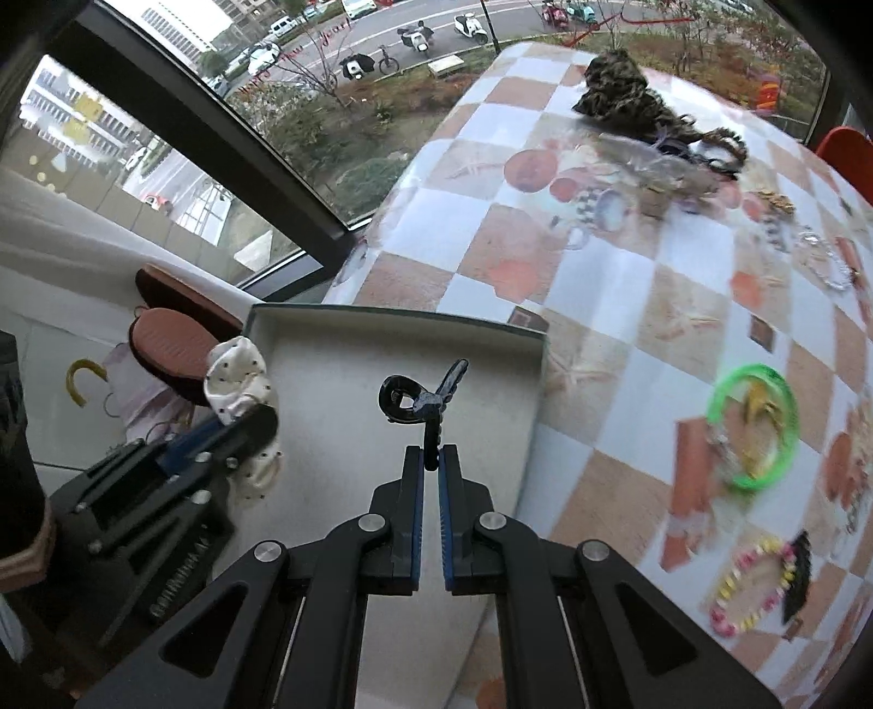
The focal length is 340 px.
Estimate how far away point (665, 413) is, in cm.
16.2
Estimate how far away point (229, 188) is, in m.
0.472
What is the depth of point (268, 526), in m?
0.225
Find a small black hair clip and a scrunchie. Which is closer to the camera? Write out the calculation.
Small black hair clip: at (420, 401), depth ~ 12.5 cm
Scrunchie: at (238, 382), depth ~ 16.3 cm
Comparison: 12.5 < 16.3
Closer: small black hair clip
